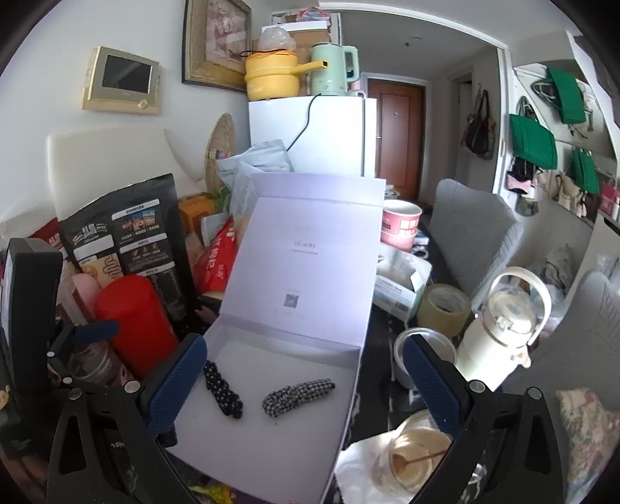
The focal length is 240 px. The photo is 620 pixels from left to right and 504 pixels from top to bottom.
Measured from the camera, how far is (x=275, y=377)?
31.7 cm

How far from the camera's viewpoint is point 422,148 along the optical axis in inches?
116.72

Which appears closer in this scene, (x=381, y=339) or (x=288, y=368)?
(x=288, y=368)

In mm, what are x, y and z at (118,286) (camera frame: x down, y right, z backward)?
(31, -260, -257)

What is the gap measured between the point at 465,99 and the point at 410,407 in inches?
117.26

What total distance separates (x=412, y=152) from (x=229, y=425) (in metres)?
3.894

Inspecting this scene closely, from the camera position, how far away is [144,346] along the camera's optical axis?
25.6 centimetres

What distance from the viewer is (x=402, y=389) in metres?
0.291

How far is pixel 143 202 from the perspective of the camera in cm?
29.6

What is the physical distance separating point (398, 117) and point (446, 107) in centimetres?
91.1

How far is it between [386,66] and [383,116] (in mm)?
815

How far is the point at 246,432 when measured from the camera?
0.241 metres

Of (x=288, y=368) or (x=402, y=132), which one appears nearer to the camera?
(x=288, y=368)

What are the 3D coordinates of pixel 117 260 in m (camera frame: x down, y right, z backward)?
(-0.007, -0.297, -0.293)

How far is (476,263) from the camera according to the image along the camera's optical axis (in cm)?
47.1

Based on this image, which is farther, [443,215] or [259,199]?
[443,215]

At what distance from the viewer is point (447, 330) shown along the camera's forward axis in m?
0.358
